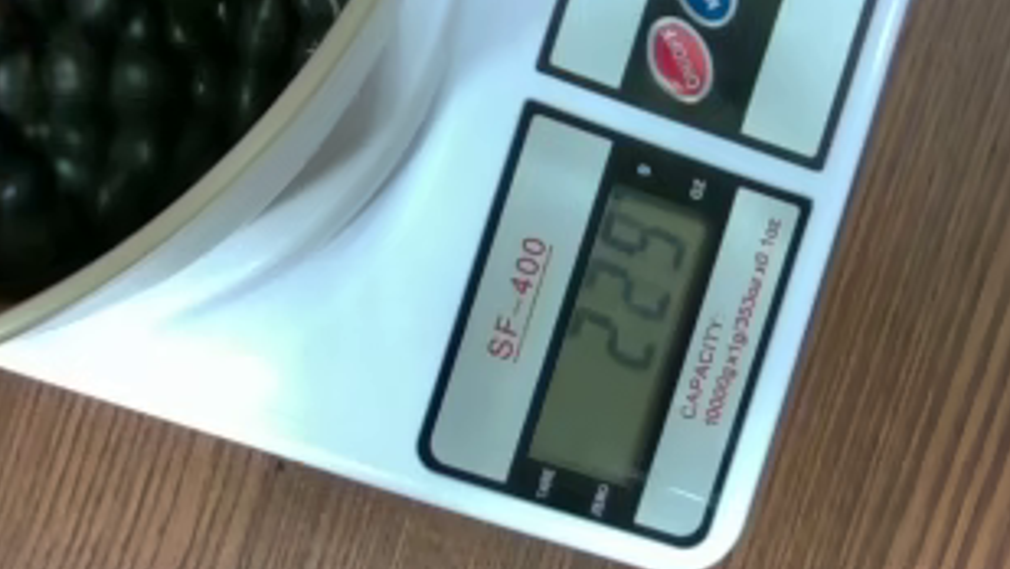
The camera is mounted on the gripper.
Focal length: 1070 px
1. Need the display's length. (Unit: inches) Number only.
2.0
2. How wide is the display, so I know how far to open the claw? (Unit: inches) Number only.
0.7
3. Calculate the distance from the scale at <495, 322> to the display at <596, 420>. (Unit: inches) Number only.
1.0
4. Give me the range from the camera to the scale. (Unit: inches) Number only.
7.4
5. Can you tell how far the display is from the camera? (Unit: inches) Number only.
7.5
